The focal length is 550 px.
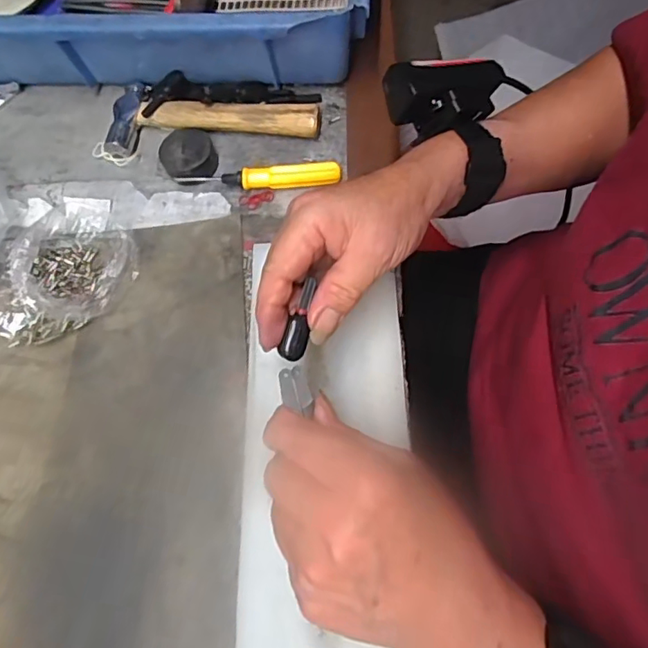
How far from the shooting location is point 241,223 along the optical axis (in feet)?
1.24

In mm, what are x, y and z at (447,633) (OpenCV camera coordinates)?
(48, 116, 237)

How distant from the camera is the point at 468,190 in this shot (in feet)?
1.02

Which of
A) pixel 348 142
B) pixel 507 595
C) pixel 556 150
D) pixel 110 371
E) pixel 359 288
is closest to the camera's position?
pixel 507 595

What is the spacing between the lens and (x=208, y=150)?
378 millimetres

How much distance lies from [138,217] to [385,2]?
25.9 cm

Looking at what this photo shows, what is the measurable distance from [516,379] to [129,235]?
26.8 centimetres

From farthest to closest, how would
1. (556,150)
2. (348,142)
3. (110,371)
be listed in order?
(348,142) → (110,371) → (556,150)

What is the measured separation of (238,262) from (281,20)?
162mm

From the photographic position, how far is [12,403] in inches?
13.93

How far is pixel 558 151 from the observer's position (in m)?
0.32

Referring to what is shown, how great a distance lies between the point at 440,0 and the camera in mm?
1288

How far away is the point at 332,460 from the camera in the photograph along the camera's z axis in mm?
240

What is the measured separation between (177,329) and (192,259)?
0.05 m

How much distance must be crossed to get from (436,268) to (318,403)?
0.824 feet

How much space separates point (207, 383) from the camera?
1.136 ft

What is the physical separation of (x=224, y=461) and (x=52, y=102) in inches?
12.54

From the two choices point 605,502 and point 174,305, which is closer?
point 605,502

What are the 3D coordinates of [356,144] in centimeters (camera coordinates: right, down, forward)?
(2.3, -13.6, 38.7)

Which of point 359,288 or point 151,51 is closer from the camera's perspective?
point 359,288

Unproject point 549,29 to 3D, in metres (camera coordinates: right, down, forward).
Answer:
(0.391, -0.515, 0.868)

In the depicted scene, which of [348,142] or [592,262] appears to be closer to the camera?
[592,262]

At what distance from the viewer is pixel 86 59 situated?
38.2 cm
